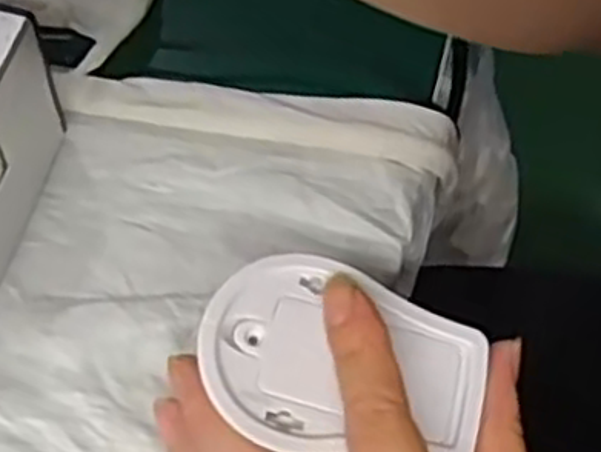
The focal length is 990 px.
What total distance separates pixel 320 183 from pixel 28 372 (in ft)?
0.430

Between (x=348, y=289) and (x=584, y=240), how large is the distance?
0.906m

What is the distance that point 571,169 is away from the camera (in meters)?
1.137

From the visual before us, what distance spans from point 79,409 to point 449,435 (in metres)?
0.129

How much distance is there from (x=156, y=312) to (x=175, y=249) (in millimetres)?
27

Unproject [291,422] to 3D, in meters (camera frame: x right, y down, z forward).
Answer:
(-0.003, 0.058, 0.302)

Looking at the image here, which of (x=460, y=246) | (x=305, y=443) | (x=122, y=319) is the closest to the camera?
(x=305, y=443)

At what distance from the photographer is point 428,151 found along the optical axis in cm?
39.9

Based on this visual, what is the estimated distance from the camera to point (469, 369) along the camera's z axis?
0.315 metres

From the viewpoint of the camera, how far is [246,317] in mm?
312

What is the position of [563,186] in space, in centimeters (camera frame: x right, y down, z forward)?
(30.3, -4.6, 114.5)

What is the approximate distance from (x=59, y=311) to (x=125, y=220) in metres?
0.043

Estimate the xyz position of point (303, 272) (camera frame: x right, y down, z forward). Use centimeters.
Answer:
(0.1, 1.5, 32.0)

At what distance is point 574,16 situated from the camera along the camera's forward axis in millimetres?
306

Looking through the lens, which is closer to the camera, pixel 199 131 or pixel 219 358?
pixel 219 358

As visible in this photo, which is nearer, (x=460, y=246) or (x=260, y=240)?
(x=260, y=240)

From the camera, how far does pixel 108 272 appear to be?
373mm

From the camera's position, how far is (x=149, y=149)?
0.393 metres

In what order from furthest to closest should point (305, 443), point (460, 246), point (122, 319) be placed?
point (460, 246) → point (122, 319) → point (305, 443)

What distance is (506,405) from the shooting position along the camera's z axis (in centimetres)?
31.6

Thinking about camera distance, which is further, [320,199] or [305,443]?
[320,199]

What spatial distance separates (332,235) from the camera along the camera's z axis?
0.383m

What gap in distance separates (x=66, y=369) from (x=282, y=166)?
0.114 meters
